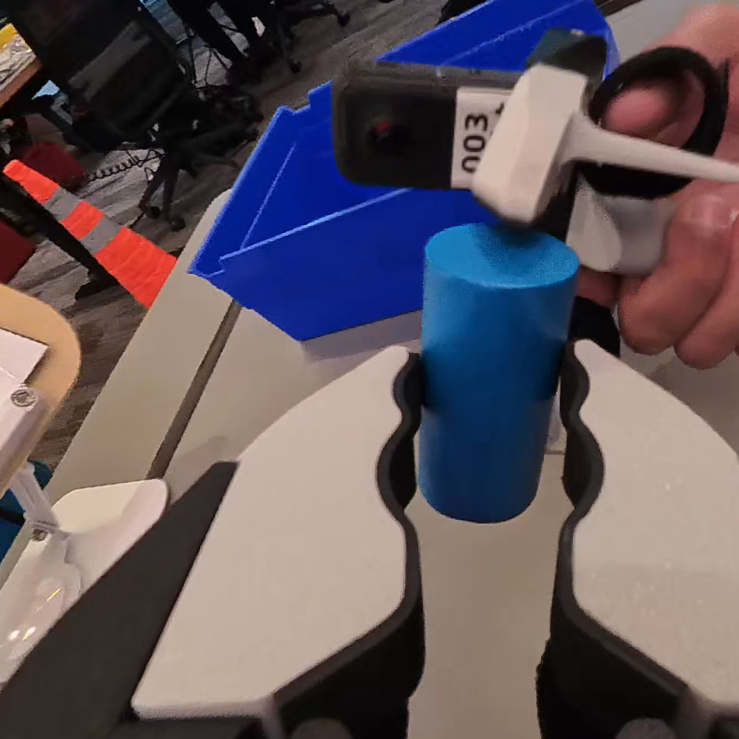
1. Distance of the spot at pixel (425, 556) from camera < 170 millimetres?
no
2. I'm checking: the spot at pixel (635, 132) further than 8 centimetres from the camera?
yes
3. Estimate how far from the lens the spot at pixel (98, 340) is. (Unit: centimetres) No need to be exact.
about 285 centimetres
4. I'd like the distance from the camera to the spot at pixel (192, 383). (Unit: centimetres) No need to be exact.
about 62 centimetres
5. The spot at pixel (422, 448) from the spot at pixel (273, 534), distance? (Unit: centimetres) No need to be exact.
about 6 centimetres
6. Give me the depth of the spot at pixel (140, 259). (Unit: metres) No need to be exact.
about 2.09 metres
